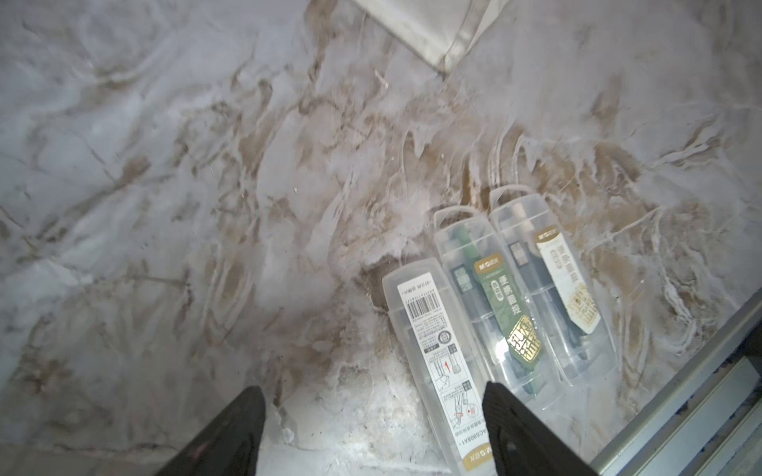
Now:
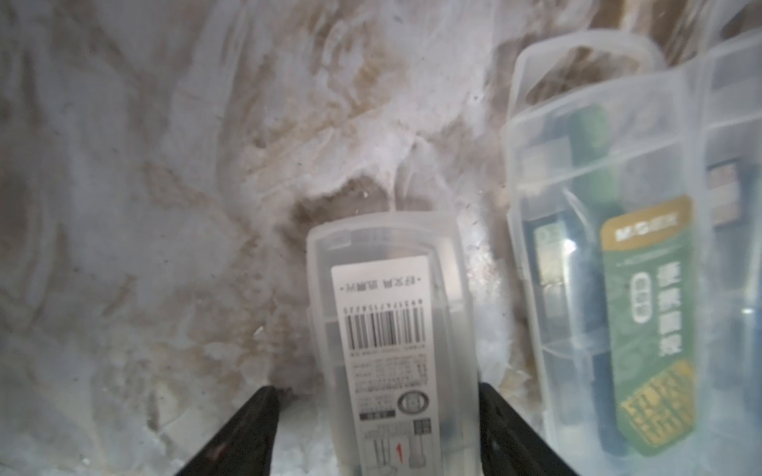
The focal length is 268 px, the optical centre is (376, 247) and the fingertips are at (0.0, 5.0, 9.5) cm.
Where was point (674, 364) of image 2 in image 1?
[521, 318]
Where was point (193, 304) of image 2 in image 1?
[310, 319]
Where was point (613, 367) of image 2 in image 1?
[498, 322]
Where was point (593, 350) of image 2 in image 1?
[488, 315]
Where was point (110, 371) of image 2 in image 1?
[259, 365]
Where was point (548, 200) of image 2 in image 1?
[456, 259]
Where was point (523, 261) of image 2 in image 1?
[454, 286]
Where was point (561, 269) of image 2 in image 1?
[467, 286]
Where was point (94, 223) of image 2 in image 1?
[270, 282]
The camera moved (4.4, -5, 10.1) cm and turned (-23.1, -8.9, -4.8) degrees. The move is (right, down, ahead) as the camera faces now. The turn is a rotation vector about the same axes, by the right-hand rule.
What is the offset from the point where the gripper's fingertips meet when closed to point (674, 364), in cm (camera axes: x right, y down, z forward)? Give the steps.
Match in image 1: (521, 318)
Lens distortion: small
Without the rotation = (521, 318) rotated by (23.1, 8.9, 4.8) degrees = (572, 224)
Parallax in y = 224 − 364 = -140 px
Pixels from centre = 224 − 247 = -23 px
Depth = (focal length × move down − pixels from centre × move ahead) / parallax = (268 × (-5) − (-23) × 10.1) / (-140) = (-1340 − (-232.3)) / (-140) = -1107.7 / (-140) = 7.9 cm
Right of the camera ≈ 8.9 cm
Down from the camera ≈ 3.2 cm
Offset = (right, down, depth) − fingertips = (8.9, 3.2, 7.9) − (0.0, 5.0, 9.5) = (8.9, -1.8, -1.6) cm
Would the fingertips close on that exact spot? no
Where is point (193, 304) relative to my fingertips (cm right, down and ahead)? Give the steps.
Match in image 1: (310, 319)
Lens distortion: small
Without the rotation = (310, 319) rotated by (23.1, 8.9, 4.8) degrees = (353, 205)
Parallax in x = 353 − 193 = 160 px
Pixels from centre = 353 − 376 = -23 px
Depth = (focal length × move right − pixels from centre × move ahead) / parallax = (268 × 4.4 − (-23) × 10.1) / 160 = (1179.2 − (-232.3)) / 160 = 1411.5 / 160 = 8.8 cm
Right of the camera ≈ -6.0 cm
Down from the camera ≈ 1.7 cm
Offset = (right, down, depth) − fingertips = (-6.0, 1.7, 8.8) − (0.0, 5.0, 9.5) = (-6.0, -3.3, -0.7) cm
Would the fingertips close on that exact spot? no
